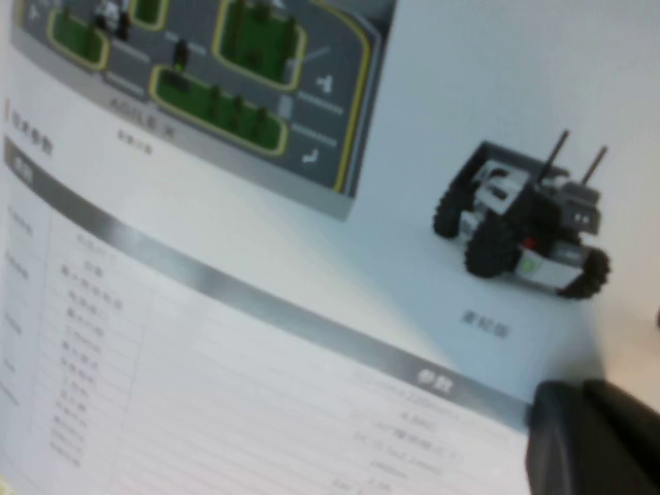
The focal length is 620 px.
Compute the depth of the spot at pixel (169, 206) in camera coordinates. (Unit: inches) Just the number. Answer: 5.1
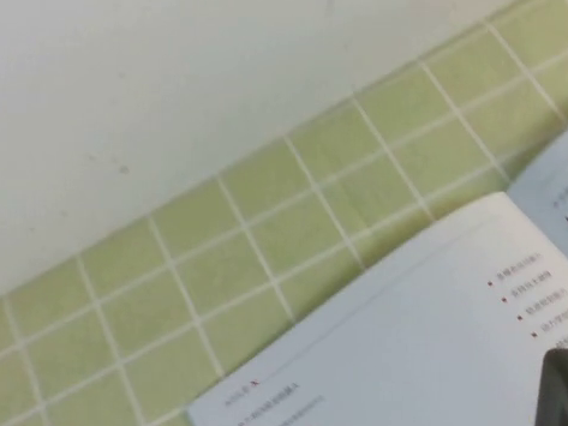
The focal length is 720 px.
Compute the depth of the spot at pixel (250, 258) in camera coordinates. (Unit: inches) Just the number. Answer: 17.0
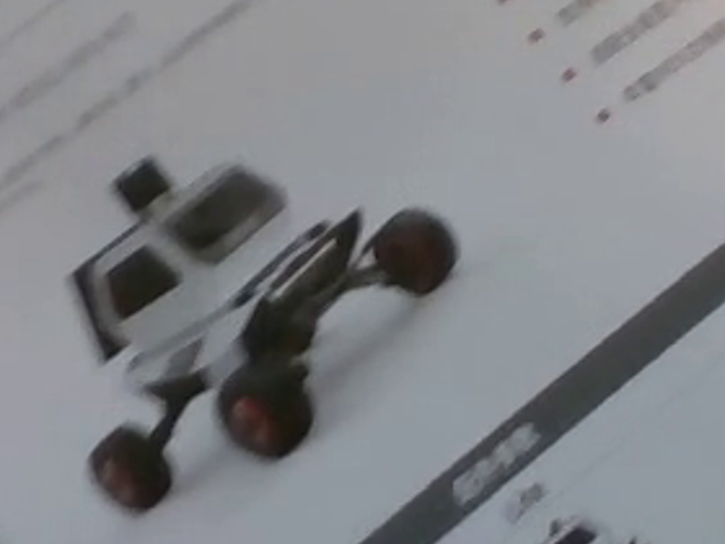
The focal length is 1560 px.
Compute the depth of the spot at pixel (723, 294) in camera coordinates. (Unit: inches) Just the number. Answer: 12.9
